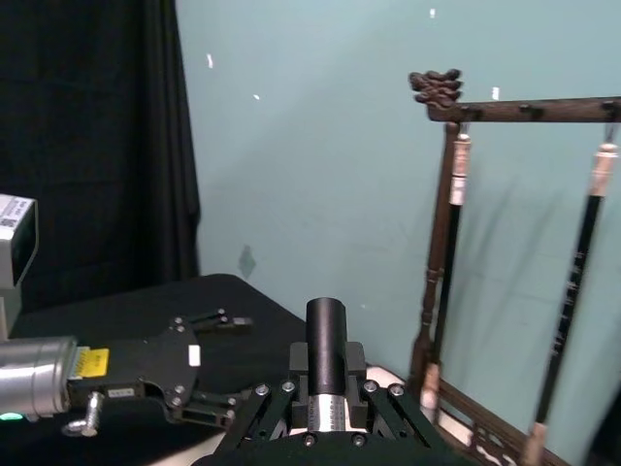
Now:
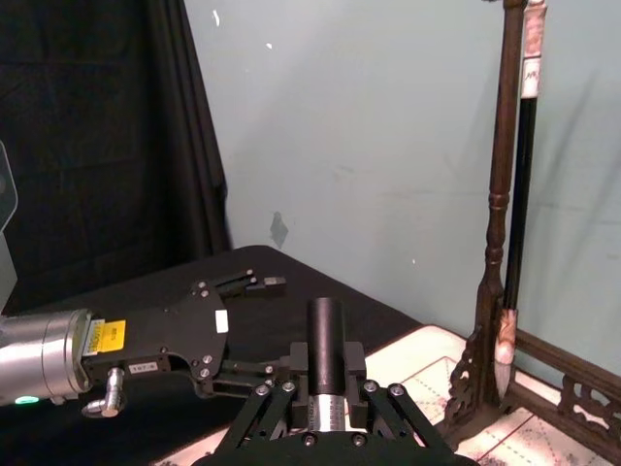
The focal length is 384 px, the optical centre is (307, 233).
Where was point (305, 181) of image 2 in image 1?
[276, 221]
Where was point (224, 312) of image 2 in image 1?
[197, 347]
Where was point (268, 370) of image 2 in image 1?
[231, 401]
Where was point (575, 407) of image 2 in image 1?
[479, 448]
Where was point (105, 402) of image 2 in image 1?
[85, 422]
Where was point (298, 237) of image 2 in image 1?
[265, 270]
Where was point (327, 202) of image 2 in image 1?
[295, 244]
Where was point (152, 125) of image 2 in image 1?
[135, 150]
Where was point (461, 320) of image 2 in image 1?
[400, 365]
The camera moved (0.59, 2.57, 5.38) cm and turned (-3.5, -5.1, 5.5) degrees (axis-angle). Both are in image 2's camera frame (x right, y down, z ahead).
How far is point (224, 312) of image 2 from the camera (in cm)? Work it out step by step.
In image 1: (197, 347)
Lens distortion: small
Without the rotation = (197, 347) rotated by (3.5, 5.1, -5.5) degrees = (244, 328)
Parallax in x = 244 − 224 = 20 px
Pixels from centre = 244 − 307 = -63 px
Depth = (focal length × move right − pixels from centre × move ahead) ÷ parallax = (384 × 0.59 − (-63) × 5.38) ÷ 20 = (226.56 − (-338.94)) ÷ 20 = 565.5 ÷ 20 = 28.3 cm
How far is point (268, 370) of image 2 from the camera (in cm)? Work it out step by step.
In image 1: (231, 401)
Lens distortion: small
Without the rotation = (231, 401) rotated by (3.5, 5.1, -5.5) degrees = (282, 377)
Parallax in x = 282 − 268 = 14 px
Pixels from centre = 282 − 307 = -25 px
Depth = (focal length × move right − pixels from centre × move ahead) ÷ parallax = (384 × 0.59 − (-25) × 5.38) ÷ 14 = (226.56 − (-134.5)) ÷ 14 = 361.06 ÷ 14 = 25.8 cm
